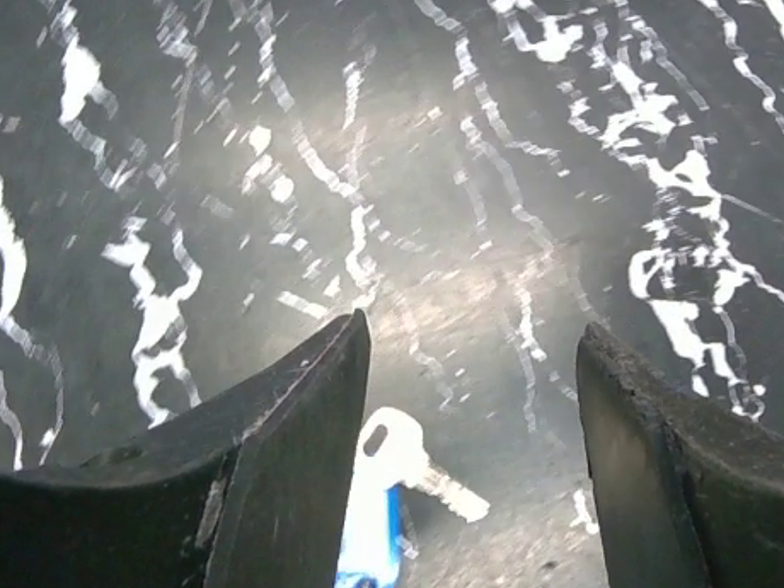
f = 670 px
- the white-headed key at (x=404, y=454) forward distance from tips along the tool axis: 0.014m
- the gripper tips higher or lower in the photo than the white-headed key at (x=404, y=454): higher
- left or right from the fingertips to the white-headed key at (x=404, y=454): left
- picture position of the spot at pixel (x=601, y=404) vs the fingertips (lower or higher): lower
